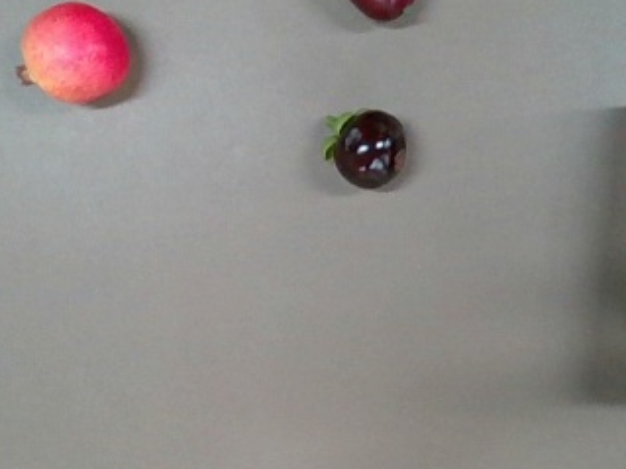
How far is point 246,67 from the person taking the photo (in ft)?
2.103

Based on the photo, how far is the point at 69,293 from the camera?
0.661 meters

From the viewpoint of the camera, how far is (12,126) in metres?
0.652

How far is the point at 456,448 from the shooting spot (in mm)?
658

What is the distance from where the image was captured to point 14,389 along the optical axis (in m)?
0.670

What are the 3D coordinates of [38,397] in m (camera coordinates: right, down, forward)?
(-0.244, 0.145, 0.670)

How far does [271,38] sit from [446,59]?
14.5 centimetres

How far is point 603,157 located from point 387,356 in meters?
0.246

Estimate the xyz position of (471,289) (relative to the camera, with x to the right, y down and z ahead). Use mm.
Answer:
(136, 48, 647)

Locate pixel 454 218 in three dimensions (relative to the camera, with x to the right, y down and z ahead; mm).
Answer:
(119, -12, 643)

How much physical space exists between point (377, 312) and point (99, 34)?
0.314m

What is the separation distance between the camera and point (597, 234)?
0.639 metres

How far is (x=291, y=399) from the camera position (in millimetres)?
661

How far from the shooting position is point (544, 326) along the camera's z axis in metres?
0.647

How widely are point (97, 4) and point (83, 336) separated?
0.280m

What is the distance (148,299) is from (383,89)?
0.879 feet

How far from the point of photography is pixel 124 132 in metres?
0.649

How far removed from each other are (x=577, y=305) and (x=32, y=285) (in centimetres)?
47.1
